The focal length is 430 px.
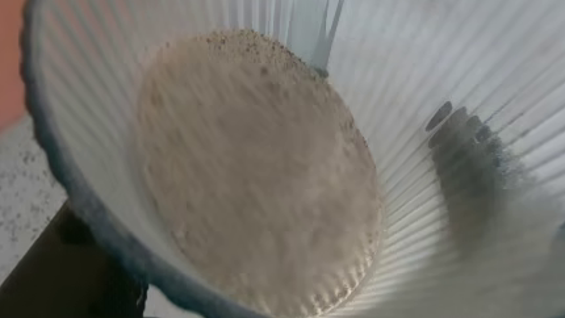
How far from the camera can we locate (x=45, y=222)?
0.228 m

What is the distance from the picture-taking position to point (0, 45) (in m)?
0.106

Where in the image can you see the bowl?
[258,171]

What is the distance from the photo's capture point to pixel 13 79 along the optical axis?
0.345ft

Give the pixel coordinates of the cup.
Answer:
(481, 51)

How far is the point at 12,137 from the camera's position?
0.617 feet

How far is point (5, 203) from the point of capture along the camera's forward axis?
0.653 ft
